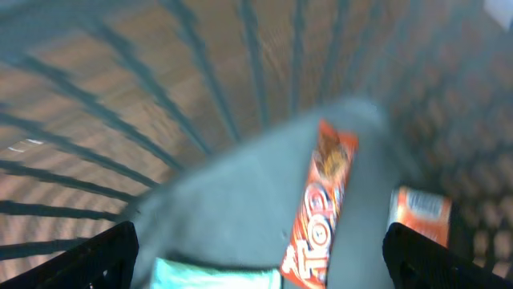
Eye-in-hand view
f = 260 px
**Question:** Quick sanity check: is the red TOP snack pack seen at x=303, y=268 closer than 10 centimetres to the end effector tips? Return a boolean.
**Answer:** false

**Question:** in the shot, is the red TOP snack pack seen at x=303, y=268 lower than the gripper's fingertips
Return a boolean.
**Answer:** true

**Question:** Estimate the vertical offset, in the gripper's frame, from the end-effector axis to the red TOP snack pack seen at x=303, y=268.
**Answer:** down by 15.6 centimetres

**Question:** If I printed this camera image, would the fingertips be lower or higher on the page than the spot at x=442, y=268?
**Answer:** higher

